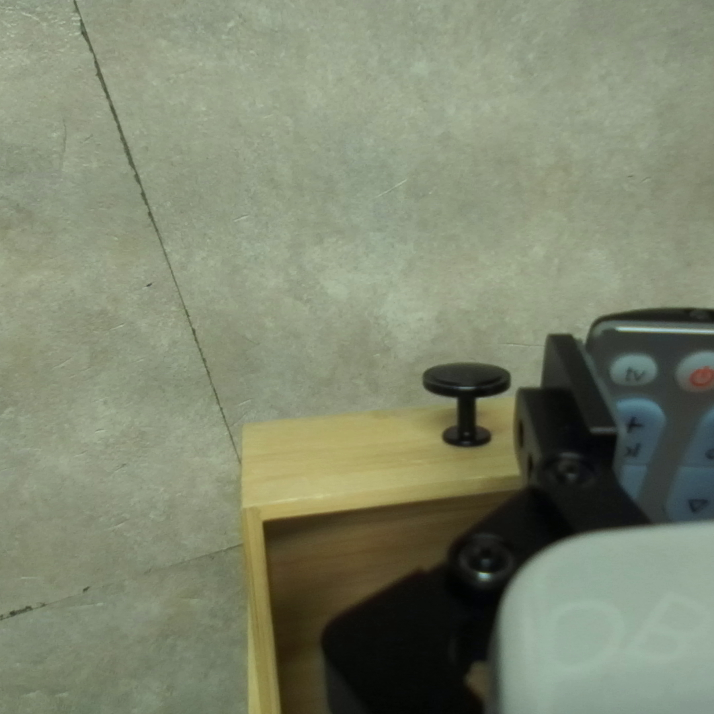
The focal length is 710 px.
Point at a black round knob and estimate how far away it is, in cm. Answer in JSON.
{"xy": [467, 380], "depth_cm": 23.5}
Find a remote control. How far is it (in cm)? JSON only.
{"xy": [700, 370], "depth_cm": 15.6}
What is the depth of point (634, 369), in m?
0.157
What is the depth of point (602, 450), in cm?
11.9
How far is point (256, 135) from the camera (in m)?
0.317
